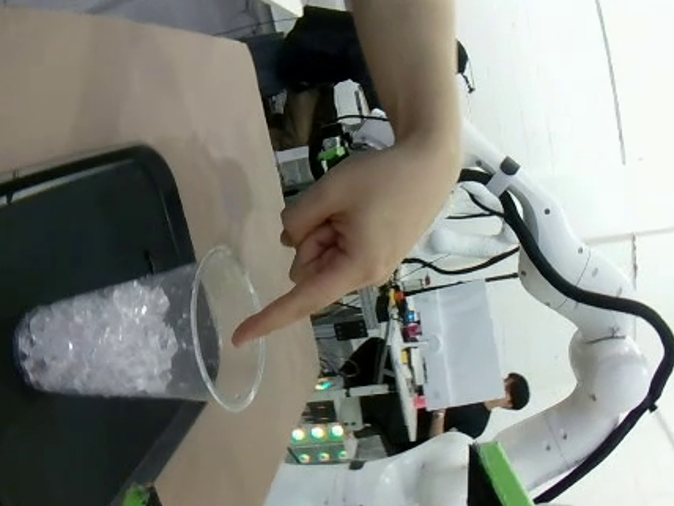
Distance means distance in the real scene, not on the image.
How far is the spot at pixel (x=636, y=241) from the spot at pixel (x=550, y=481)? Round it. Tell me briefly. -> ~3.9 meters
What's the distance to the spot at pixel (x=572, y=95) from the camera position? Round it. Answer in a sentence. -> The camera is 4.0 meters from the spot at pixel (x=572, y=95).
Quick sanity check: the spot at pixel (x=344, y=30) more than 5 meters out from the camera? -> no
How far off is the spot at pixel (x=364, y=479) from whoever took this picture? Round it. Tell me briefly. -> About 0.9 meters.
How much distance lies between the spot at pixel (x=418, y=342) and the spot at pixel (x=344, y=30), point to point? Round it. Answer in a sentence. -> It's about 1.5 meters.
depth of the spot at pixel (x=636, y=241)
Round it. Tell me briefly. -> About 4.1 meters.
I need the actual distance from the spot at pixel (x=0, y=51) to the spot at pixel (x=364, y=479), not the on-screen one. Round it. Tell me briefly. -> roughly 0.8 meters
